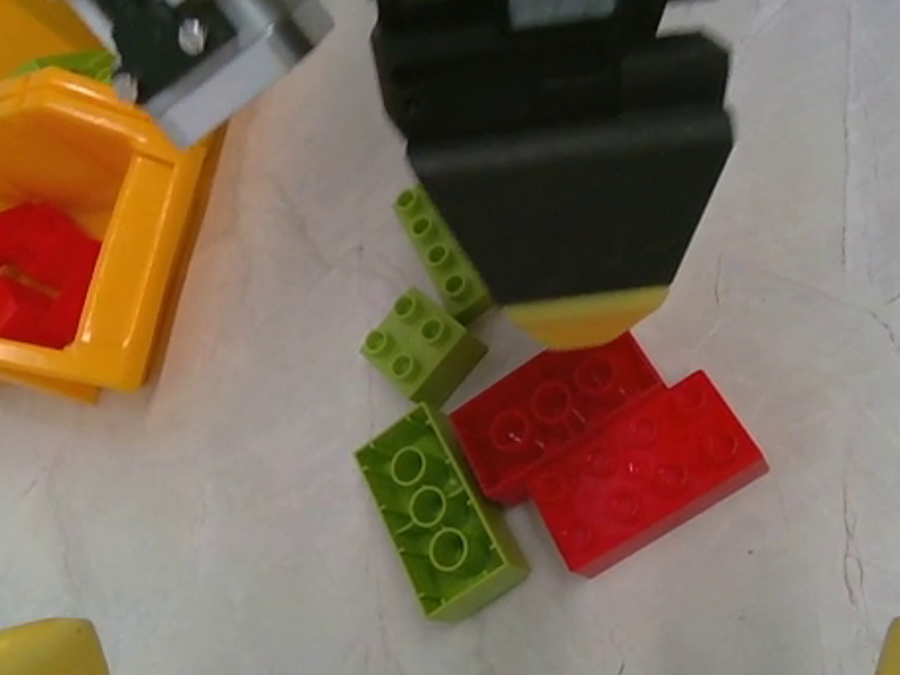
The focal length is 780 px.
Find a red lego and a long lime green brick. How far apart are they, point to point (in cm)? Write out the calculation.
Red lego: pixel (678, 453), depth ≈ 22.1 cm
Long lime green brick: pixel (463, 561), depth ≈ 23.3 cm
Gap across the image ≈ 7.0 cm
Depth gap = 23.3 − 22.1 = 1.2 cm
Total distance = √(gap across the image² + depth gap²) = √(7.0² + 1.2²) = 7.1 cm
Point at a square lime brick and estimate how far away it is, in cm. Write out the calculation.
Location: (424, 351)
Edge pixels: (385, 319), (460, 383)
Size in pixels = √((460 − 385)² + (383 − 319)²) = 99 px
Real size ≈ 3.6 cm
Distance from the camera = focal length × real size / size in pixels = 780 × 3.6 / 99 = 28.4 cm
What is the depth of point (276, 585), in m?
0.287
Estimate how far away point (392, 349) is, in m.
0.278
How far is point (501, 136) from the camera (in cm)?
14.1
